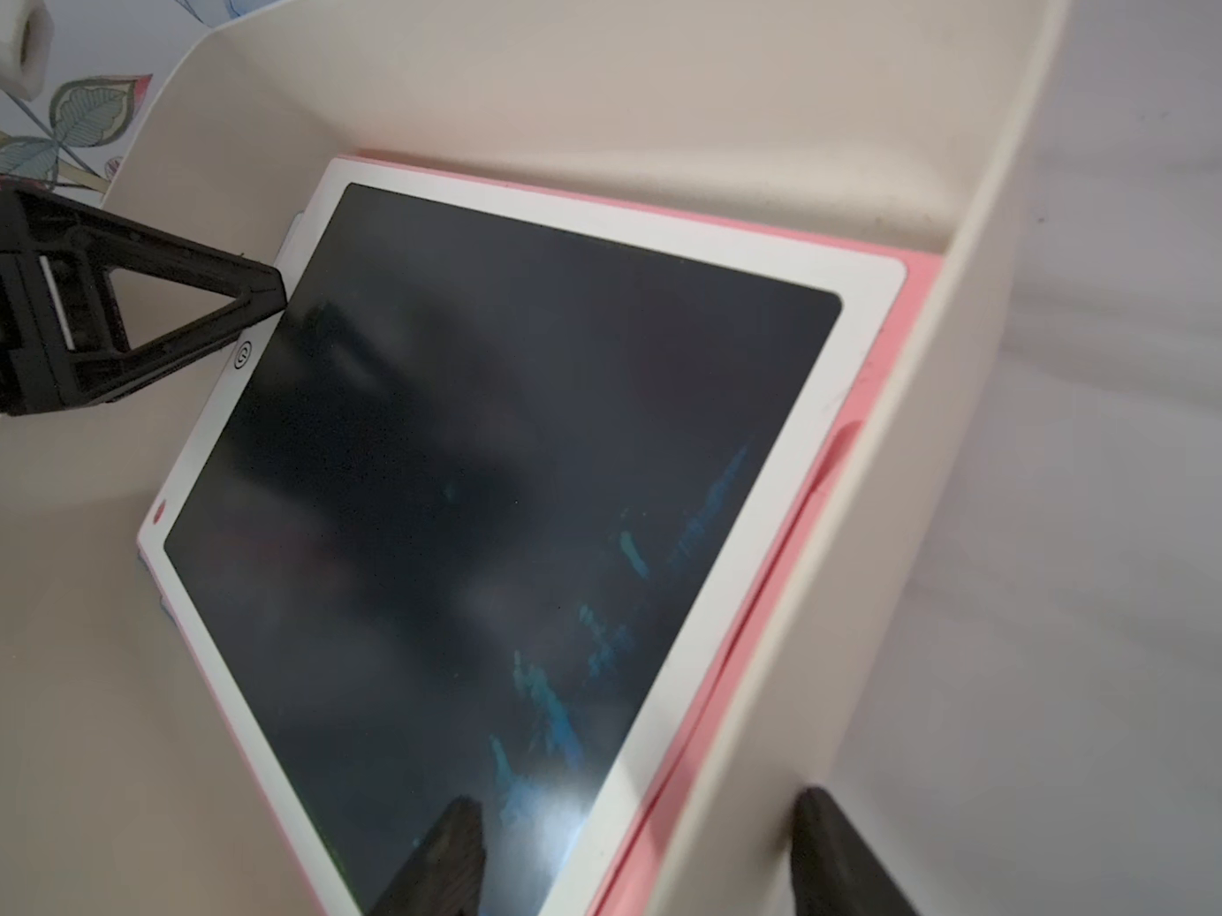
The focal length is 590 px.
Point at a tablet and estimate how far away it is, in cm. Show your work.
Position in the image: (468, 522)
Edge pixels: (311, 887), (630, 205)
Size in the image = √((630 − 311)² + (887 − 205)²) = 753 px
True size ≈ 18.8 cm
Depth = focal length × true size ÷ size in the image = 590 × 18.8 ÷ 753 = 14.7 cm
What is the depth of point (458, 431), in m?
0.167
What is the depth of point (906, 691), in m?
0.119
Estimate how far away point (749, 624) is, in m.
0.110
